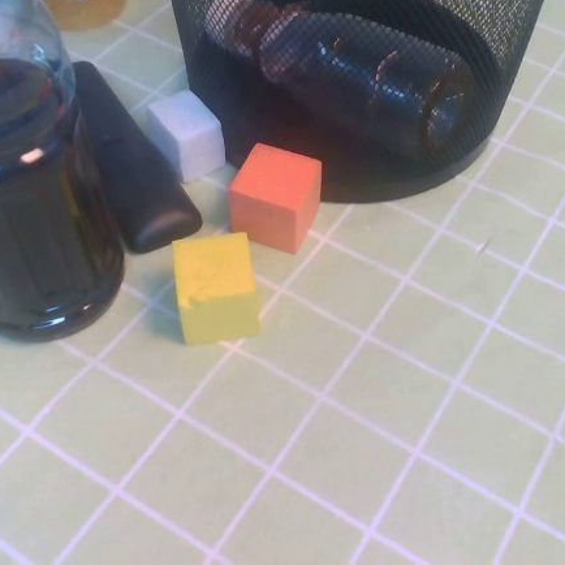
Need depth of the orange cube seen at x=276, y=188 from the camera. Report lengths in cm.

39.3

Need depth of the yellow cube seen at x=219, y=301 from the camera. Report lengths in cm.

35.1

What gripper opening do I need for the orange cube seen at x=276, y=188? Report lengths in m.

0.047

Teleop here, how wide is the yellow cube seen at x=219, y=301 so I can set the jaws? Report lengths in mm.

34

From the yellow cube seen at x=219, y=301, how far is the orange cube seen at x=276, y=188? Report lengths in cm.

7.2

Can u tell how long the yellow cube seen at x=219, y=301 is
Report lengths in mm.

49

